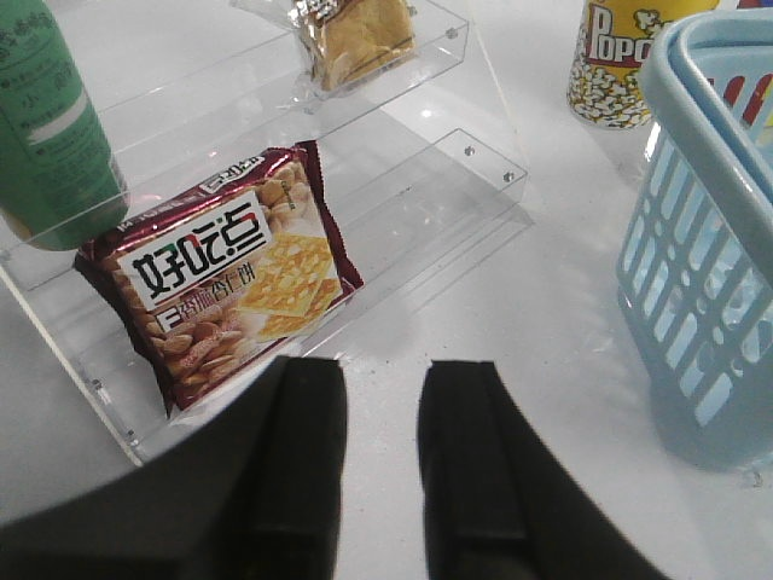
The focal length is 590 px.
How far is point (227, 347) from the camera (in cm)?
35.5
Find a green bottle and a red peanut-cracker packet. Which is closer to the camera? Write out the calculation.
Green bottle: pixel (60, 178), depth ~ 29.6 cm
Red peanut-cracker packet: pixel (232, 268), depth ~ 33.6 cm
Comparison: 29.6 < 33.6
Closer: green bottle
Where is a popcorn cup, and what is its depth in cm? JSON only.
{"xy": [619, 29], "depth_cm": 48.9}
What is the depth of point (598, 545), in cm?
6.9
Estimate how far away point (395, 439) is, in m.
0.366
